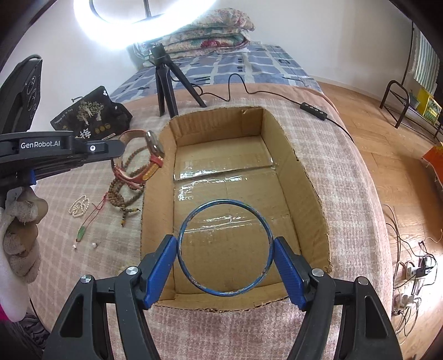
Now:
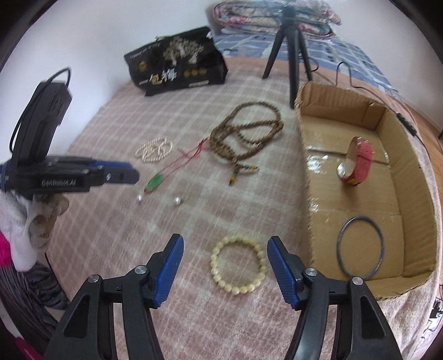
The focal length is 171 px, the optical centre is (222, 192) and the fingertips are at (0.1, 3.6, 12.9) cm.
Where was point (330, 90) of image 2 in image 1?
[196, 115]
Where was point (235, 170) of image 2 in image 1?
[123, 215]
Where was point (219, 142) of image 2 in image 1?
[115, 193]
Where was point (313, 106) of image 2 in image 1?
[186, 135]
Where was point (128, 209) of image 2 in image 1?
[70, 256]
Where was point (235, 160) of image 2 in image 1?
[123, 207]
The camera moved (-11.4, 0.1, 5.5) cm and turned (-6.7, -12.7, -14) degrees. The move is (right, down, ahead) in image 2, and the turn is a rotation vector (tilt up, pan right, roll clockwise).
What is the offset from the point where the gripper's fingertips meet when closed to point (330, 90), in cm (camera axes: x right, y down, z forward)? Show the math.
In image 1: (196, 115)
Lens distortion: too large to triangulate
Estimated depth ≈ 18.1 cm
Right of the camera ≈ 15.9 cm
Down from the camera ≈ -15.2 cm
Offset = (right, down, depth) - fingertips = (15.9, -15.2, 18.1) - (0.1, 3.6, 12.9) = (15.8, -18.8, 5.2) cm
Between the fingers? no
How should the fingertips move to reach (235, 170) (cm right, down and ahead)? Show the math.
In image 1: (123, 215)
Lens distortion: too large to triangulate
Estimated depth ≈ 20.4 cm
Right of the camera = (x - centre x) * depth / focal length = (235 - 222) * 20.4 / 171 = 1.6 cm
Down from the camera = (y - centre y) * depth / focal length = (170 - 192) * 20.4 / 171 = -2.6 cm
Offset = (right, down, depth) - fingertips = (1.6, -2.6, 20.4) - (0.1, 3.6, 12.9) = (1.5, -6.2, 7.5) cm
Between the fingers? no
